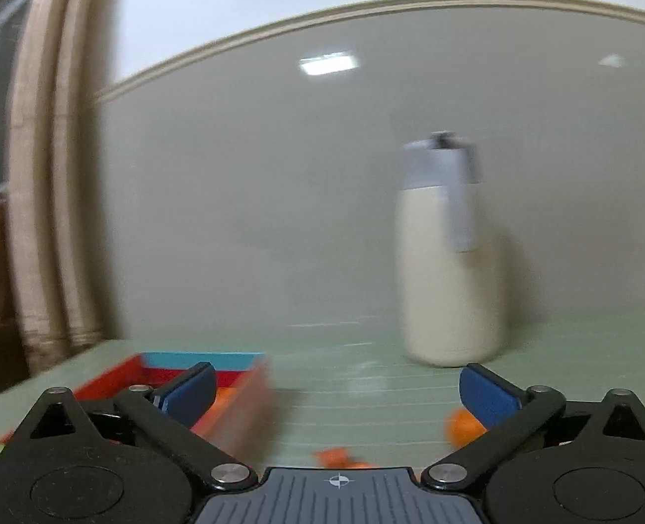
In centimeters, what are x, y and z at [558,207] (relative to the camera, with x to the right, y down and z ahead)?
(35.9, -8.8, 48.2)

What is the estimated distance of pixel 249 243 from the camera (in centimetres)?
61.8

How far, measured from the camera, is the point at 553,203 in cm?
48.4

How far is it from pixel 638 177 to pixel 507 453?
636 millimetres

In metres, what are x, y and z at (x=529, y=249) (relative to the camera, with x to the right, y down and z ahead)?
(0.312, -0.021, 0.501)

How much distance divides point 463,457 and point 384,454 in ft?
0.784

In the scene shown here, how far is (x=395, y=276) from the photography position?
560mm

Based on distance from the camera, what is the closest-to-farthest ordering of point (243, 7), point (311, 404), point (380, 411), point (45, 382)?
point (380, 411) < point (311, 404) < point (45, 382) < point (243, 7)

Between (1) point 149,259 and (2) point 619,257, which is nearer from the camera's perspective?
(2) point 619,257

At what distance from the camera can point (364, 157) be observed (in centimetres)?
55.3

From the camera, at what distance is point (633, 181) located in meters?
0.438

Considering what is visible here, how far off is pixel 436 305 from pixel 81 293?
0.677 meters

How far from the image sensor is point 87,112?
693 millimetres

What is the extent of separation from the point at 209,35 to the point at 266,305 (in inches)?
21.12

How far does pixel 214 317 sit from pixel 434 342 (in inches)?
15.92

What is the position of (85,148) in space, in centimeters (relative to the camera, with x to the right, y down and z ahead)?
(-54.0, -26.1, 69.5)

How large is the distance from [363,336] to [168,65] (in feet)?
2.086

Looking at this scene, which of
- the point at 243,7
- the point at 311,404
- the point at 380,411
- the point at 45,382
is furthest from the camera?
the point at 243,7

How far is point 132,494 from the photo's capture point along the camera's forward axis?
45mm

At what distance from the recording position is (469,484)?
0.168 feet

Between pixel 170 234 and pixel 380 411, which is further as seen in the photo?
pixel 170 234

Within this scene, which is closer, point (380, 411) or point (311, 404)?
point (380, 411)

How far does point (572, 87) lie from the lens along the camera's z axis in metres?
0.450
